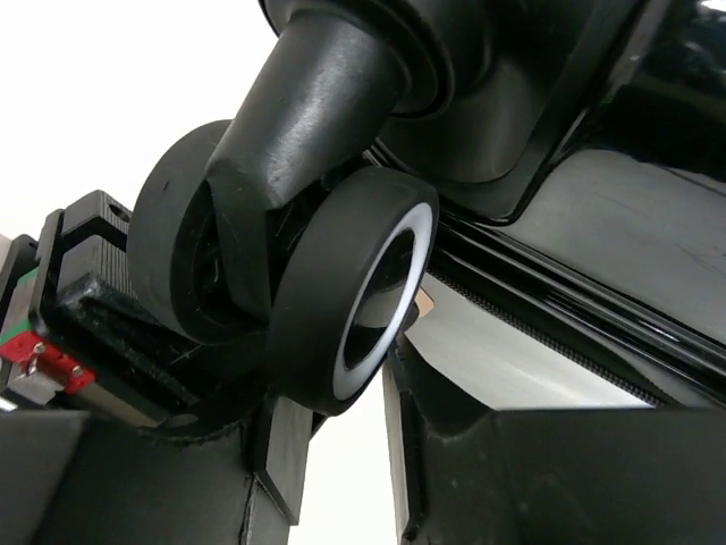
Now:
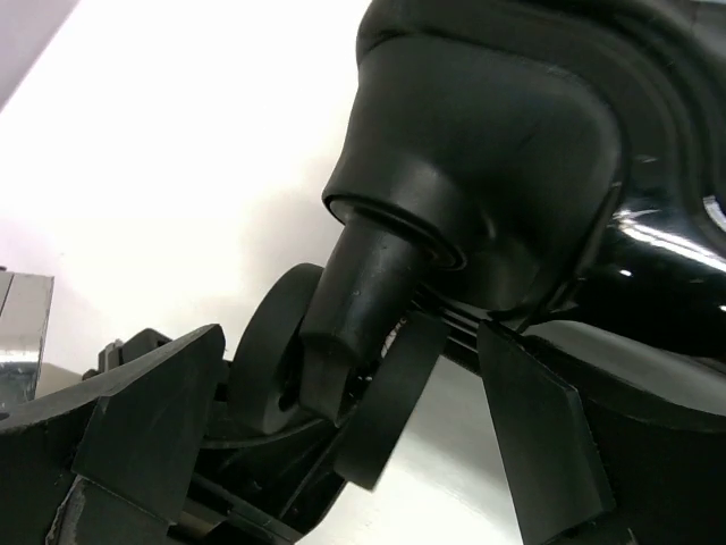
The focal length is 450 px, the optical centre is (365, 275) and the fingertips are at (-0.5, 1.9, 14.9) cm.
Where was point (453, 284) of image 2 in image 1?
[426, 151]
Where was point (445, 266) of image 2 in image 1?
[417, 111]
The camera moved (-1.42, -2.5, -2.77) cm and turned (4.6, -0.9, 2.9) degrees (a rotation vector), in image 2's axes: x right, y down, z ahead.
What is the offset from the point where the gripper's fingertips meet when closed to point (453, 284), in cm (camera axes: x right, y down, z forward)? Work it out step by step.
Match in image 1: (426, 151)
Lens distortion: small
Corrected for the turn = (426, 151) rotated by (-4.6, 0.9, -2.9) degrees = (427, 186)
Shift in y = 186 - 284 = -98 px
Pixels from centre = 186 - 275 = -89 px
Depth = (focal length · move down - pixels from centre · move ahead) / shift = (450 · (-2.5) - (-89) · (-2.77)) / (-98) = (-1125 - 246.53) / (-98) = -1371.53 / (-98) = 14.0 cm
Right of the camera = (x - centre x) · depth / focal length = (453 - 365) · 14.0 / 450 = 2.7 cm
Down from the camera = (y - centre y) · depth / focal length = (284 - 275) · 14.0 / 450 = 0.3 cm
From the fingertips = (right, down, depth) - fingertips = (2.7, 0.3, 14.0) - (-0.5, 1.9, 14.9) = (3.2, -1.6, -0.9) cm
If I closed now, would that point be between the fingertips? maybe
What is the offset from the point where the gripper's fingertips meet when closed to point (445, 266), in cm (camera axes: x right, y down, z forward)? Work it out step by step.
Match in image 1: (417, 111)
Lens distortion: small
Corrected for the turn = (417, 111) rotated by (-4.6, 0.9, -2.9) degrees = (415, 148)
Shift in y = 148 - 266 = -118 px
Pixels from centre = 148 - 275 = -127 px
Depth = (focal length · move down - pixels from centre · move ahead) / shift = (450 · (-2.5) - (-127) · (-2.77)) / (-118) = (-1125 - 351.79) / (-118) = -1476.79 / (-118) = 12.5 cm
Right of the camera = (x - centre x) · depth / focal length = (445 - 365) · 12.5 / 450 = 2.2 cm
Down from the camera = (y - centre y) · depth / focal length = (266 - 275) · 12.5 / 450 = -0.2 cm
From the fingertips = (right, down, depth) - fingertips = (2.2, -0.2, 12.5) - (-0.5, 1.9, 14.9) = (2.7, -2.1, -2.4) cm
If I closed now, would that point be between the fingertips? no
